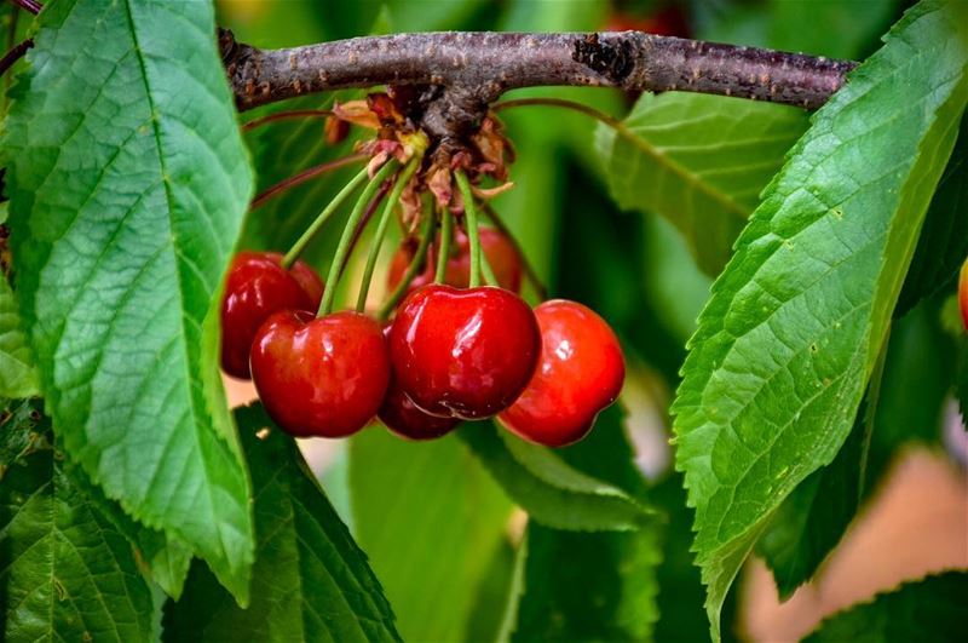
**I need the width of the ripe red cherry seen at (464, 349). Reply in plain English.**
Somewhere near 0.9 inches.

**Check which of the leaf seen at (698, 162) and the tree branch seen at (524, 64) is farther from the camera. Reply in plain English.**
That's the leaf.

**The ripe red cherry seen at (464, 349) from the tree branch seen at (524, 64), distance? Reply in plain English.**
They're about 1.9 inches apart.

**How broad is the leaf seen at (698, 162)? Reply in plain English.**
Around 1.6 inches, I'd say.

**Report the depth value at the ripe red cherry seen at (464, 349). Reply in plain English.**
About 11.2 inches from the camera.

